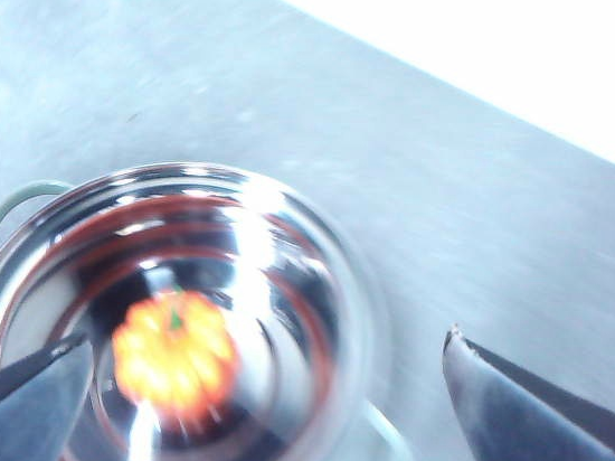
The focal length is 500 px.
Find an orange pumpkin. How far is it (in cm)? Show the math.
Pixel: (176, 355)
Endpoints: (125, 318), (229, 393)
Size in the image = √((229 − 125)² + (393 − 318)²) = 128 px
Actual size ≈ 8.0 cm
Distance from the camera = focal length × actual size ÷ size in the image = 500 × 8.0 ÷ 128 = 31.2 cm
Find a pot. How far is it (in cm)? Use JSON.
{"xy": [277, 261], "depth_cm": 35.6}
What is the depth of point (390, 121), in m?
0.557
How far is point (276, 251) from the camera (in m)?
0.349
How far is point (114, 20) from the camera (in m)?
0.616
